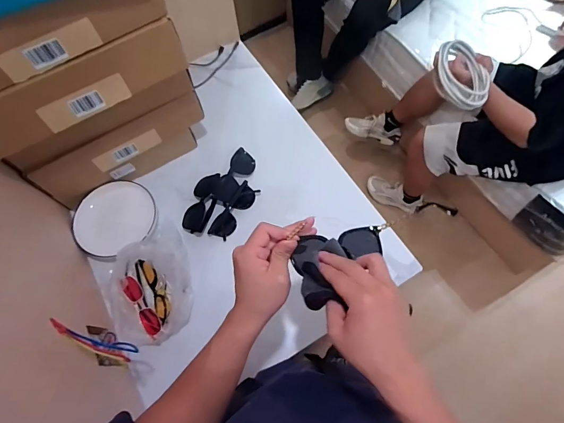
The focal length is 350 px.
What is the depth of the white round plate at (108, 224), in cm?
77.7
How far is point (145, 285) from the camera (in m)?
0.643
